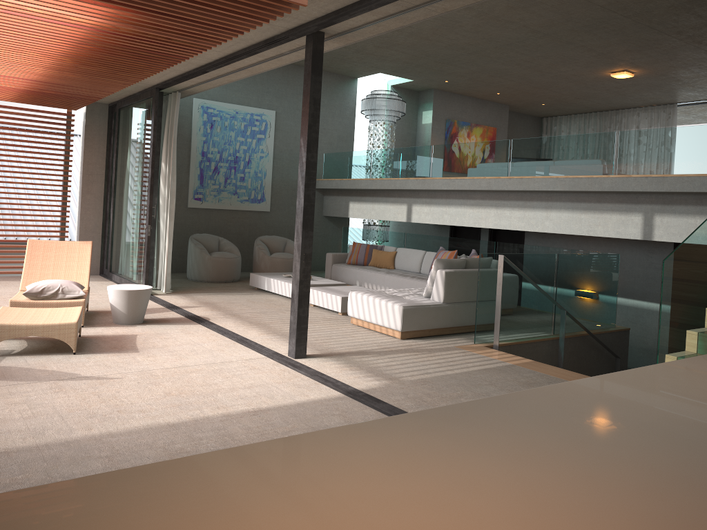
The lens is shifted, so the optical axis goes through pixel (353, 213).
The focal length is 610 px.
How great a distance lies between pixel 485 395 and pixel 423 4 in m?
3.01

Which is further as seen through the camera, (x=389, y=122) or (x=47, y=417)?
(x=389, y=122)

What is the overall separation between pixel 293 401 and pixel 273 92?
898cm

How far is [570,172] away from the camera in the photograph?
26.8 ft

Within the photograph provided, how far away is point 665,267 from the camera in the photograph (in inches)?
184

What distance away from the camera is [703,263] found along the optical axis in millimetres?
5028

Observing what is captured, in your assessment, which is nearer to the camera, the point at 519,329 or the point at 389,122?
the point at 519,329

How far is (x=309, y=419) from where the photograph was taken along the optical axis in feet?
13.0

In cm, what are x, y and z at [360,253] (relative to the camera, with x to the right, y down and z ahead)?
(13, 69, 1062)

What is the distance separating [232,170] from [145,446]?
29.1 feet

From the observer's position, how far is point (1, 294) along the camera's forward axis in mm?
8083

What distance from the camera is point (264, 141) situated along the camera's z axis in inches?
484

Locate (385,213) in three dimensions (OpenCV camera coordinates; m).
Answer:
(0.60, 0.00, 11.46)

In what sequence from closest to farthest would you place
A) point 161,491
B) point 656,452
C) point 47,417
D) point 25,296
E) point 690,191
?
point 161,491, point 656,452, point 47,417, point 25,296, point 690,191

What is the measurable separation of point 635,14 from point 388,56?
4.50 m

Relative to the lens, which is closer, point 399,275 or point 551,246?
point 399,275

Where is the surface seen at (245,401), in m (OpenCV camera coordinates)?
(-0.76, 1.32, 4.28)

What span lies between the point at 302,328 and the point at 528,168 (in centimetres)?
470

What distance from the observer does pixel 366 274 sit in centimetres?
985

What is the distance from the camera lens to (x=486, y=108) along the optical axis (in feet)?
50.3

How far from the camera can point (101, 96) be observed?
863cm

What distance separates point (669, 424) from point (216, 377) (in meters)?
3.93

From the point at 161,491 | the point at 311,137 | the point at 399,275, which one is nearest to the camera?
the point at 161,491
